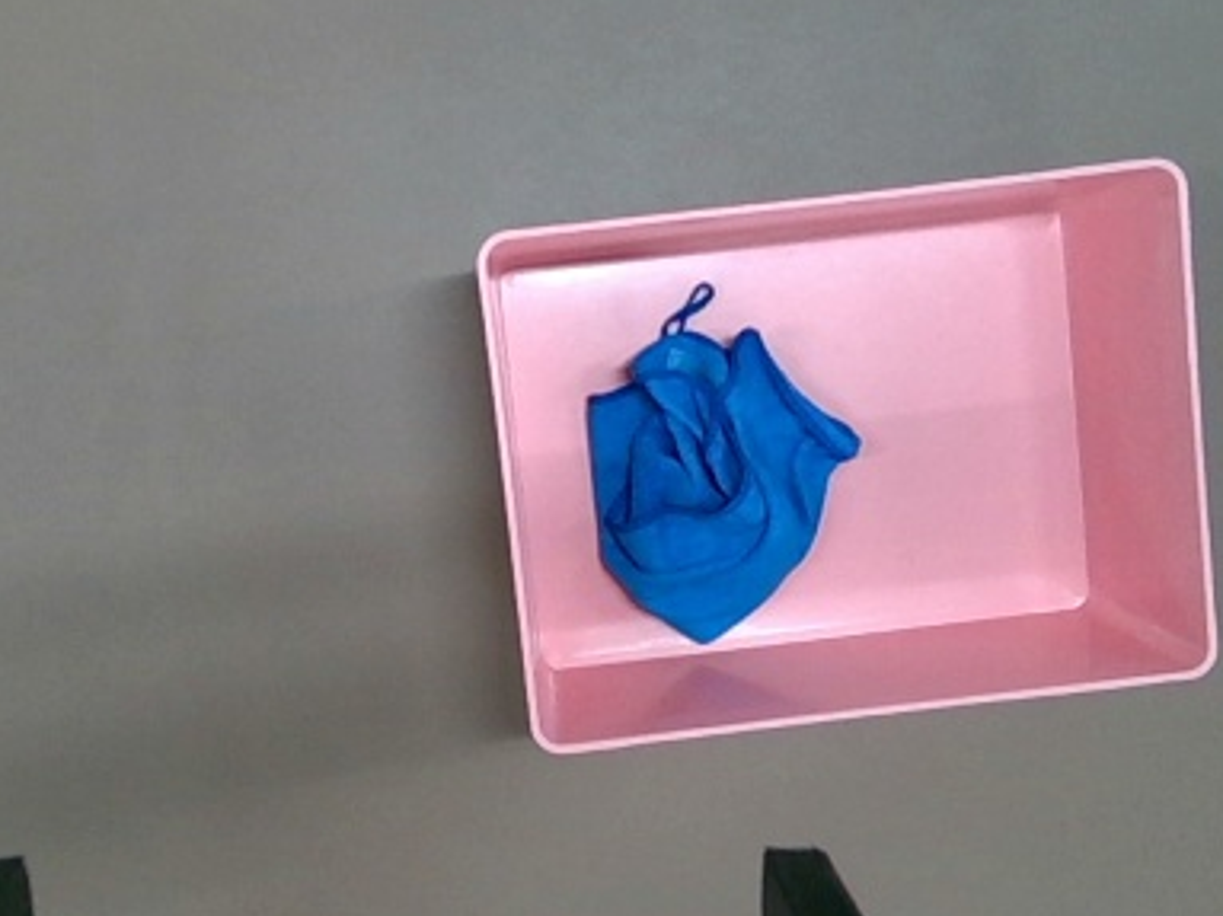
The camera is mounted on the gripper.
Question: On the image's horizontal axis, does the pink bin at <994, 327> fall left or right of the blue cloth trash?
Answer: right

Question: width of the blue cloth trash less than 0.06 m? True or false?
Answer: false

